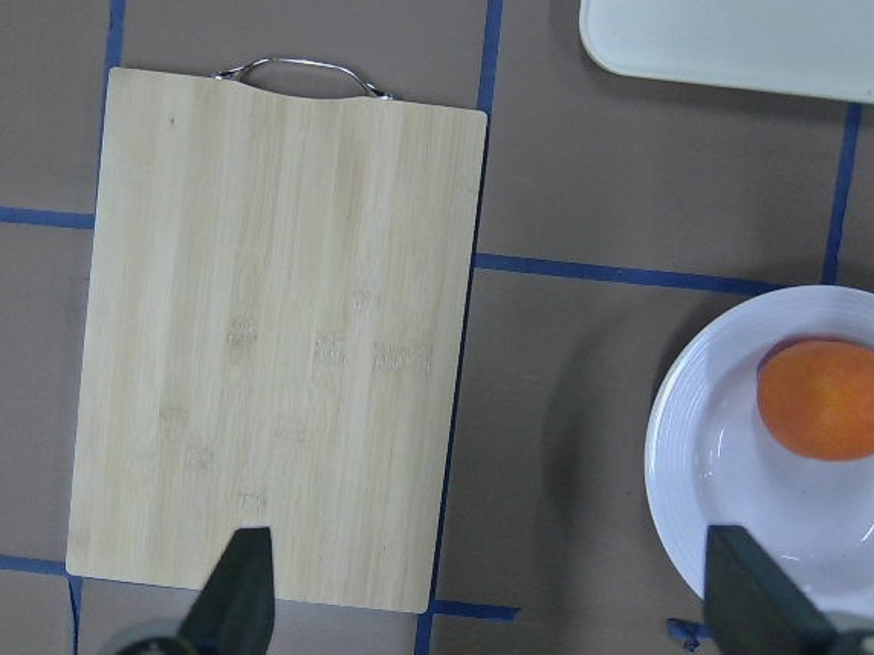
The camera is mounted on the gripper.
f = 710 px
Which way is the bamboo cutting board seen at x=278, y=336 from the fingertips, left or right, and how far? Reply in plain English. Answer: Estimate: 0.111 m to the left.
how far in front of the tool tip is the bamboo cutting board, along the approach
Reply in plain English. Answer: 0.301 m ahead.
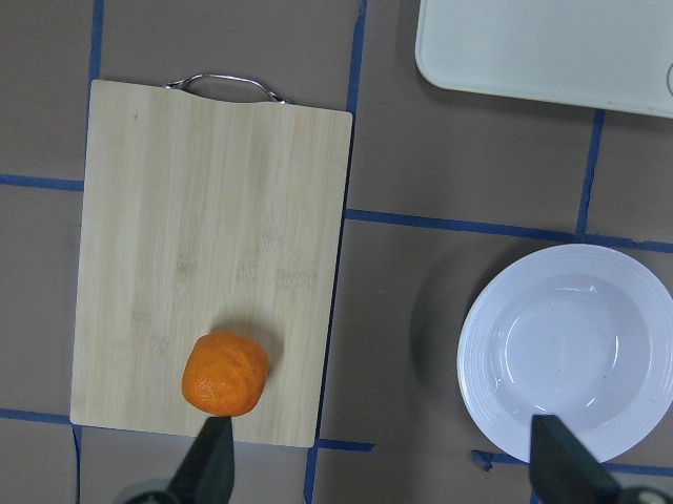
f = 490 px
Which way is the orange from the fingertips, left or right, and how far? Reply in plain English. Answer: Estimate: 0.111 m to the left.
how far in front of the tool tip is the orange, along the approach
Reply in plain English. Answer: 0.247 m ahead.
